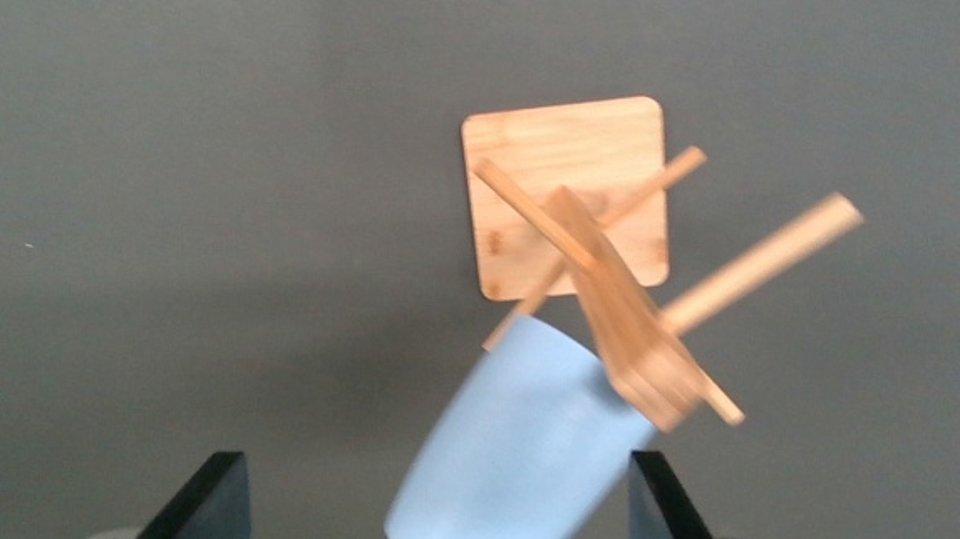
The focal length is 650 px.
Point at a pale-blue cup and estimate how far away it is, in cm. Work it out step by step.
Pixel: (528, 447)
Edges: (444, 414), (578, 525)
Size in pixels = sqrt((578 - 444)^2 + (525 - 414)^2) = 174 px
Real size: about 7.0 cm
Distance = focal length * real size / size in pixels = 650 * 7.0 / 174 = 26.1 cm
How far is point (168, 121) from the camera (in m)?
0.545
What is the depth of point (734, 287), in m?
0.234
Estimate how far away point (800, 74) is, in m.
0.524
